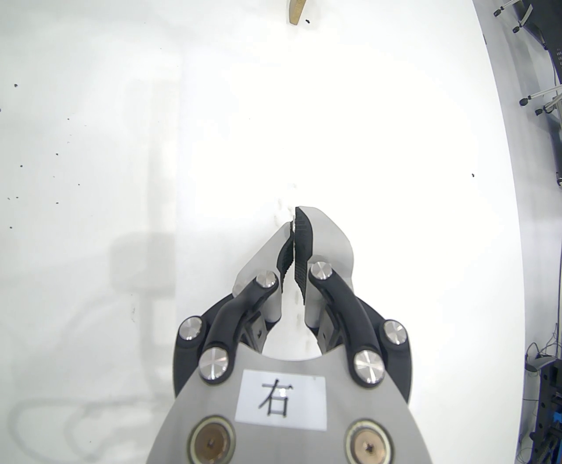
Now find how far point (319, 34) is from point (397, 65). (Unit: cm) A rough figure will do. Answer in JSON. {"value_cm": 9}
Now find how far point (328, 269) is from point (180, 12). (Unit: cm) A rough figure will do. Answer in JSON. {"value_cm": 23}
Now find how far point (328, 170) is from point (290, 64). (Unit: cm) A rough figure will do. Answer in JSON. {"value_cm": 10}
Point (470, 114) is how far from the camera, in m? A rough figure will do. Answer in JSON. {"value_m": 0.25}
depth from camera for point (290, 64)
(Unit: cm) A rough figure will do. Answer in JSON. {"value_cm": 18}
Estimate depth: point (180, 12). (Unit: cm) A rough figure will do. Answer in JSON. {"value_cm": 16}
